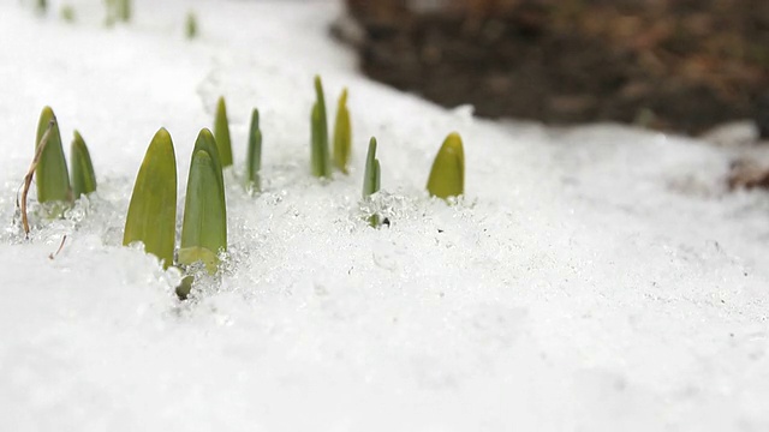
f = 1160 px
Query: i need the depth for the green sprout at x=204, y=207
Use cm.
Result: 40.1cm.
Query: Where along the depth axis is the pointed green leaf at x=155, y=201, counting from the camera, in cm?
Result: 39.6cm.
Query: Let me check the distance from the pointed green leaf at x=155, y=201 to the green sprout at x=204, y=207. Use cm.
Result: 1.7cm.
Query: How far off is the thin brown twig at x=33, y=174 from whoever took this picture, in cm?
Result: 42.9cm.
